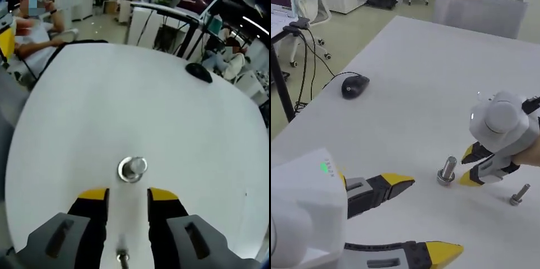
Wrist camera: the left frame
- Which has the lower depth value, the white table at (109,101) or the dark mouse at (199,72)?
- the white table
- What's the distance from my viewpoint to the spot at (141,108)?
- roughly 21.7 cm
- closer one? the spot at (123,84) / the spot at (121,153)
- the spot at (121,153)
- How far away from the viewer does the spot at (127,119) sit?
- roughly 20.1 cm
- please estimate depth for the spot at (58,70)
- roughly 22.3 cm
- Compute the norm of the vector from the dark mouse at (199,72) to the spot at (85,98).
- roughly 34.3 cm
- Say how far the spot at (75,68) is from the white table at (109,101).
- roughly 14.0 cm
